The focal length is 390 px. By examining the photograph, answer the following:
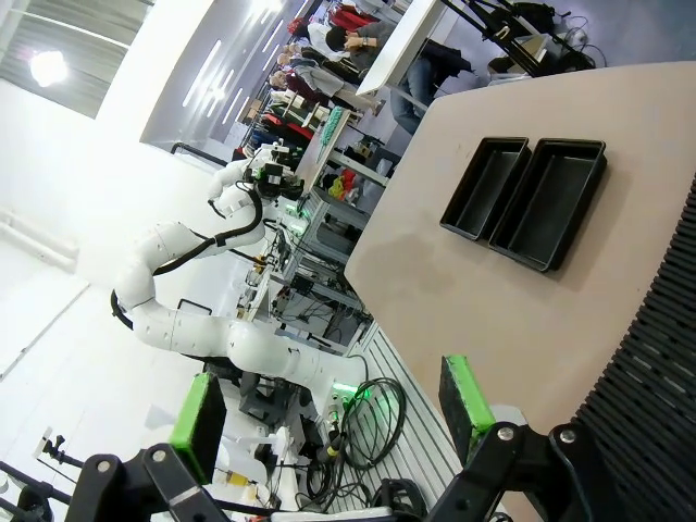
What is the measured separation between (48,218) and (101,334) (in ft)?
5.91

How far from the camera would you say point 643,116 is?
15.00 inches

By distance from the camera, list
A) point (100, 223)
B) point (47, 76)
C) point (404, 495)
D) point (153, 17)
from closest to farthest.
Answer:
point (404, 495), point (47, 76), point (153, 17), point (100, 223)

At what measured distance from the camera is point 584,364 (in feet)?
1.19

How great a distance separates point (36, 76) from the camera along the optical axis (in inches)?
90.37

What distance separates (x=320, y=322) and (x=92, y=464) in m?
3.61

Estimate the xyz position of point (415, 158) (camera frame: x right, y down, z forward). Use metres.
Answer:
(0.176, -0.304, 1.026)

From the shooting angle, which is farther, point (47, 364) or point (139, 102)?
point (139, 102)

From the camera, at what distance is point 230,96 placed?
22.573ft

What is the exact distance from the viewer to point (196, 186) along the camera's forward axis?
14.056 feet

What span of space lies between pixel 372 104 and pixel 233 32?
243.8 cm

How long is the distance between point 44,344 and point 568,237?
403.5 cm

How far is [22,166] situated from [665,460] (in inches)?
223.91

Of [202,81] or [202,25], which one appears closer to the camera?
[202,25]

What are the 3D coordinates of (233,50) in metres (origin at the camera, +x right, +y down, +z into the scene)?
(-1.940, -3.618, 5.572)

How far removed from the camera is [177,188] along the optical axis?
13.876 ft

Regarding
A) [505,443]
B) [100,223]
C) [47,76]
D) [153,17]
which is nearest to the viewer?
[505,443]

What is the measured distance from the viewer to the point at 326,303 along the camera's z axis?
360.4cm

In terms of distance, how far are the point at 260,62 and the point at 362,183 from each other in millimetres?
4334

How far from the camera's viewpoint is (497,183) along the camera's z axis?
0.64 meters

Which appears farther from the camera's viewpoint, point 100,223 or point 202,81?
point 202,81

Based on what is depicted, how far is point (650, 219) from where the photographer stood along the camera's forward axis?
1.117 feet

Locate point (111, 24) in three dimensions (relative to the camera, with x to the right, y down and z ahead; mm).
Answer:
(-2812, -2885, 3343)
